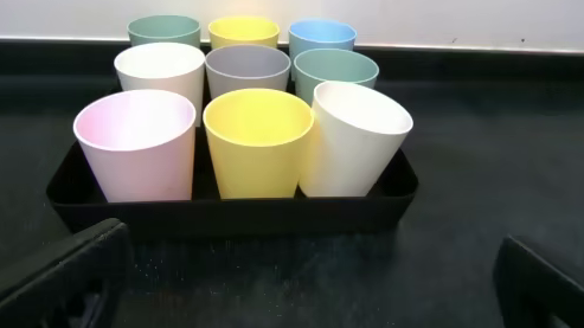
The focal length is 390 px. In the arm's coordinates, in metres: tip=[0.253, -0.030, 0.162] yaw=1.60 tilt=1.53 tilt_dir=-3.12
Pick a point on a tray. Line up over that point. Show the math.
Tray: pixel (236, 216)
Spot straight below the gripper: below the picture
Offset right in the picture ~ -0.041 m
Offset up in the picture ~ 0.133 m
Picture right, in the arm's axes = (cos(yaw), sin(yaw)) = (cos(1.60), sin(1.60)) = (-0.029, 1.000)
Picture up, in the arm's axes = (-sin(yaw), cos(yaw)) = (-1.000, -0.029)
Move = offset right * picture right + offset up * picture up = -0.041 * (-0.029, 1.000) + 0.133 * (-1.000, -0.029) = (-0.132, -0.045) m
New position = tip + move = (0.253, -0.030) + (-0.132, -0.045) = (0.121, -0.075) m
Distance to move = sqrt((-0.132)**2 + (-0.045)**2) = 0.139 m
Lined up already (within 0.02 m)? 0.139 >= 0.02, so no
